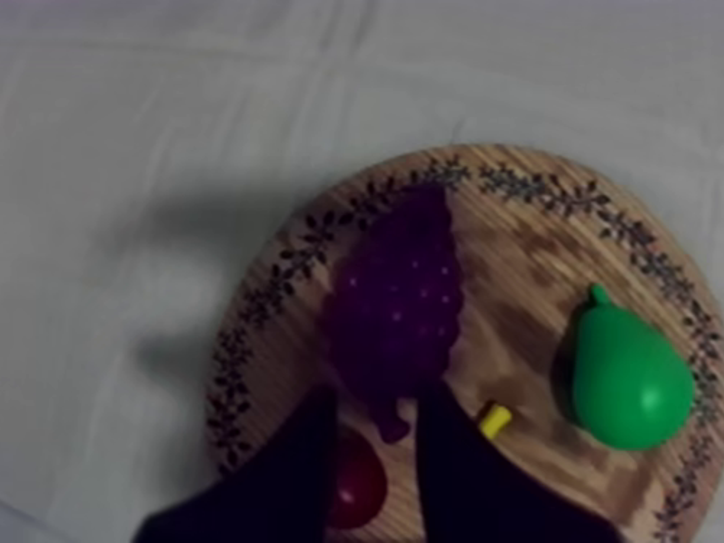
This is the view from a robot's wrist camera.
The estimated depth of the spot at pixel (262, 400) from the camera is 30cm.
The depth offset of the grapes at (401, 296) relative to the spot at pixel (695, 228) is -5cm.
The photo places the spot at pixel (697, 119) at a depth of 31cm.
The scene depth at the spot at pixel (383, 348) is 25cm.
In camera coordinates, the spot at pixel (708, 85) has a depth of 31cm.
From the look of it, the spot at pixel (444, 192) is 29cm from the camera.
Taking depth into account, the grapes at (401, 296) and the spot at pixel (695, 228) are 19cm apart.
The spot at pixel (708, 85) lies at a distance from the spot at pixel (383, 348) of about 28cm.
